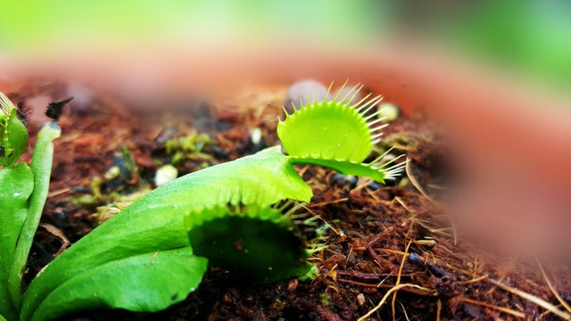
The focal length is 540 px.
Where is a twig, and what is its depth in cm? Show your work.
Position in the image: (428, 197)
Edge pixels: (405, 167), (456, 242)
Apparent size = √((456 − 405)² + (242 − 167)²) = 91 px
Physical size ≈ 1.6 cm
Depth = focal length × physical size ÷ apparent size = 540 × 1.6 ÷ 91 = 9.5 cm
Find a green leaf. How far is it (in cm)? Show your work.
Position in the image: (33, 203)
Edge pixels: (15, 305), (53, 121)
Apparent size = √((53 − 15)² + (305 − 121)²) = 188 px
Physical size ≈ 3.0 cm
Depth = focal length × physical size ÷ apparent size = 540 × 3.0 ÷ 188 = 8.6 cm
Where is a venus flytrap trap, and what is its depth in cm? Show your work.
Position in the image: (337, 136)
Edge pixels: (279, 120), (402, 155)
Apparent size = √((402 − 279)² + (155 − 120)²) = 128 px
Physical size ≈ 1.9 cm
Depth = focal length × physical size ÷ apparent size = 540 × 1.9 ÷ 128 = 8.0 cm
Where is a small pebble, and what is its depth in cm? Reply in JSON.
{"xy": [303, 94], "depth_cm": 11.0}
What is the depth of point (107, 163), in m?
0.111
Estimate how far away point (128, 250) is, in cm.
7.5
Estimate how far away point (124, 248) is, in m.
0.075
